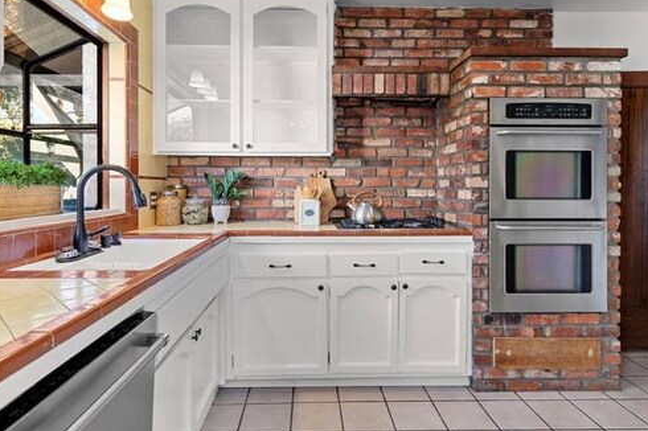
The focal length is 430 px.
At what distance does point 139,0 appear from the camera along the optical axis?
2377 mm

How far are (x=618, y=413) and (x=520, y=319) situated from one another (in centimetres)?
59

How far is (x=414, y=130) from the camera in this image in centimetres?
295

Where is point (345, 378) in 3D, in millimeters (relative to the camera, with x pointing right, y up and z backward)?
(119, -897, -2448)

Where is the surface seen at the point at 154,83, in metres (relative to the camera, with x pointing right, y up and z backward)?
(-1.05, 0.81, -2.59)

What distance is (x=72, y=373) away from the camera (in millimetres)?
847

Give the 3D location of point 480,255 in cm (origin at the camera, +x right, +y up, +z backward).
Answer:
(85, -21, -238)

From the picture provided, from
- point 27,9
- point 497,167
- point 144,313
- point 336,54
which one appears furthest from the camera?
point 336,54

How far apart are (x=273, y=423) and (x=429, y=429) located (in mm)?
731

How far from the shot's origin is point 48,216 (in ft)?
5.61

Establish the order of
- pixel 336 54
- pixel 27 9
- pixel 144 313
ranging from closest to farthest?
pixel 144 313 → pixel 27 9 → pixel 336 54

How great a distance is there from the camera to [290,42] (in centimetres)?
264

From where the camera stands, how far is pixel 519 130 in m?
2.30

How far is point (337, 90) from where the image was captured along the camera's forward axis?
103 inches

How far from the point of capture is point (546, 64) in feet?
7.59

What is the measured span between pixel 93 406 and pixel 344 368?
5.62ft

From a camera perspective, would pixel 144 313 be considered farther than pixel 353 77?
No

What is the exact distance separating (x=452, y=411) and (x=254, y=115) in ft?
6.49

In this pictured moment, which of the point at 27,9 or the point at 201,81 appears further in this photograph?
the point at 201,81

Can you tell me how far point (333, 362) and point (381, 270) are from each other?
22.4 inches

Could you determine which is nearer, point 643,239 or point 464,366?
point 464,366

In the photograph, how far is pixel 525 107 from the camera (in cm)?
231

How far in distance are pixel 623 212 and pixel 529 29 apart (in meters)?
1.39
